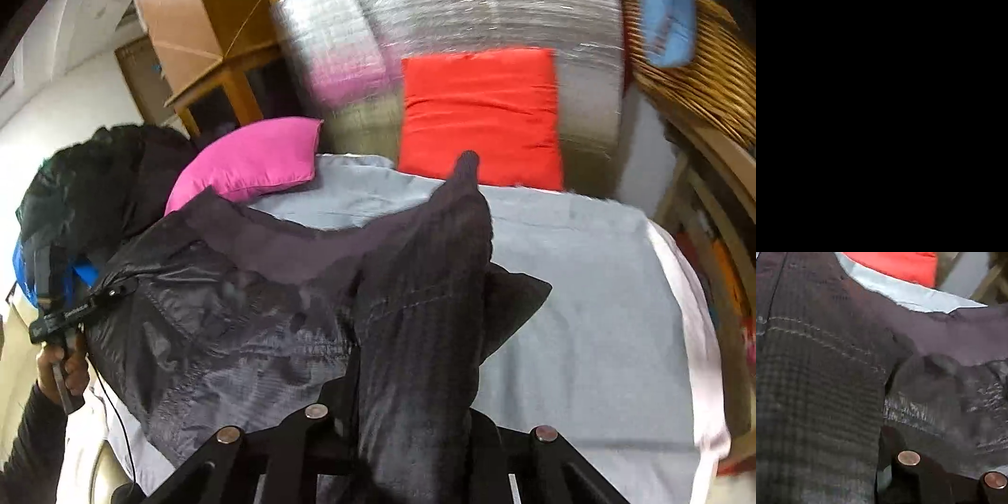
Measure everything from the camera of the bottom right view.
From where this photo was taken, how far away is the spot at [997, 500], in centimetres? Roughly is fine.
Approximately 7 cm.
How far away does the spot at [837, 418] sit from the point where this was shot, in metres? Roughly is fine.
Roughly 0.08 m.
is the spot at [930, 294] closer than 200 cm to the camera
Yes.
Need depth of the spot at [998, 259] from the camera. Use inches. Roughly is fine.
About 40 in.
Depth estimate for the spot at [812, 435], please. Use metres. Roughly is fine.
It's 0.07 m away.
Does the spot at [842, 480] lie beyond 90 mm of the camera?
No.
